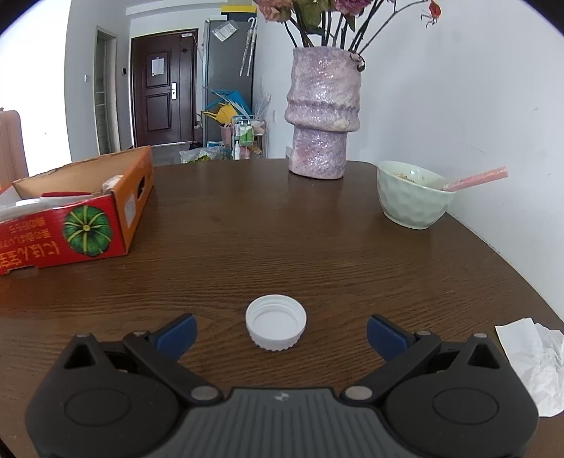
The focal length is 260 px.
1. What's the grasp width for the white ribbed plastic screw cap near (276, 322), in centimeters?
4.0 cm.
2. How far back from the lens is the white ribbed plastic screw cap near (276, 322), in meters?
0.170 m.
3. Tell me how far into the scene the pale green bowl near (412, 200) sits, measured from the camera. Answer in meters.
0.293 m.
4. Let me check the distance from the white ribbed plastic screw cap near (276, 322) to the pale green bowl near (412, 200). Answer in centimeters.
23.4 cm.
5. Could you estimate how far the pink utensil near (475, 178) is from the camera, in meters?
0.249 m.
